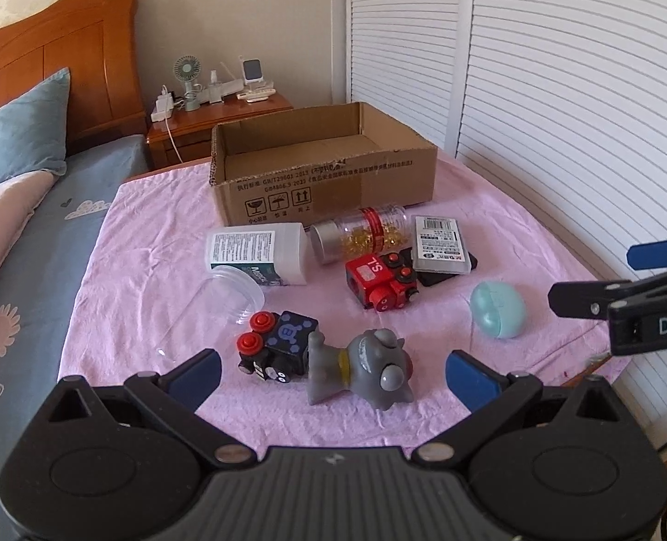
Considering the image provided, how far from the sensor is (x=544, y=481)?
44mm

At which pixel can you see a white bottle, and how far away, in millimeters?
[259,254], 269 millimeters

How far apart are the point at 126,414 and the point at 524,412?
110 mm

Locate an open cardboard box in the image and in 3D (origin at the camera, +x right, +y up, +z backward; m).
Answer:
(320, 187), at (-0.014, 0.086, -0.353)

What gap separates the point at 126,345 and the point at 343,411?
0.658 ft

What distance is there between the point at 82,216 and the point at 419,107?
951 mm

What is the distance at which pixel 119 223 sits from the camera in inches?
16.38

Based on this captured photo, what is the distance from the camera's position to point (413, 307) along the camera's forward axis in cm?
29.4

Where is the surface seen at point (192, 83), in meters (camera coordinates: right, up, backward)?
(-0.502, 0.670, -1.025)

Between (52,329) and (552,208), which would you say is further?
(552,208)

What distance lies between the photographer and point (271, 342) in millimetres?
237

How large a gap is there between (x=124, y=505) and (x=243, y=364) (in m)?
0.20

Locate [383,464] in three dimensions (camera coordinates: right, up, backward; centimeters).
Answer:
(0.9, -3.6, -5.6)

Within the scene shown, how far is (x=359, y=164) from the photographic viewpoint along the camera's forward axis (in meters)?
0.35

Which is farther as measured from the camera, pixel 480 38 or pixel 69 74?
pixel 69 74

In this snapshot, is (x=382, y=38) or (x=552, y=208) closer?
(x=552, y=208)

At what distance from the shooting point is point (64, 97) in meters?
0.78

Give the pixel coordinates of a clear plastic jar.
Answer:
(217,307)

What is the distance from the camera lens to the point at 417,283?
316 mm

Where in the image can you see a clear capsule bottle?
(363, 233)

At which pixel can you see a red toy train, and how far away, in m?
[381, 280], 0.281 m

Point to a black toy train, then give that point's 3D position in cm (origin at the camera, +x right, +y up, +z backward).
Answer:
[275, 347], at (-4.1, -5.3, -23.4)

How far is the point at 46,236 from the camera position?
551 millimetres
